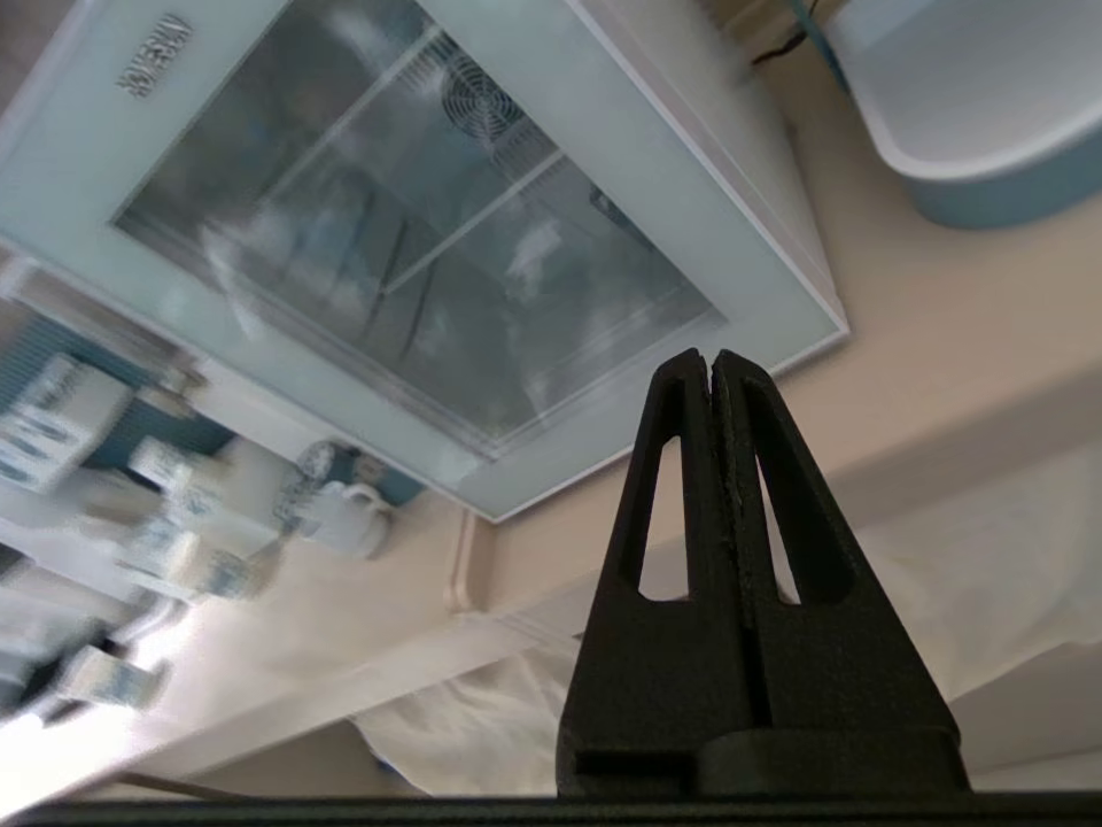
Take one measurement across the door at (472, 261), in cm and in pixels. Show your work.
Physical size ≈ 53.5 cm
Edges: (40, 261), (827, 261)
Apparent size = 827 − 40 = 787 px
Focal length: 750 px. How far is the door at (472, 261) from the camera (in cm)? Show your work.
Distance = focal length × physical size / apparent size = 750 × 53.5 / 787 = 51.0 cm
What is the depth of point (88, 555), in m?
1.185
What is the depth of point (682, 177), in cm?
46.2
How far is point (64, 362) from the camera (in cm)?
101.7
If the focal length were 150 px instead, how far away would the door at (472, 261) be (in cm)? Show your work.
Distance = focal length × physical size / apparent size = 150 × 53.5 / 787 = 10.2 cm
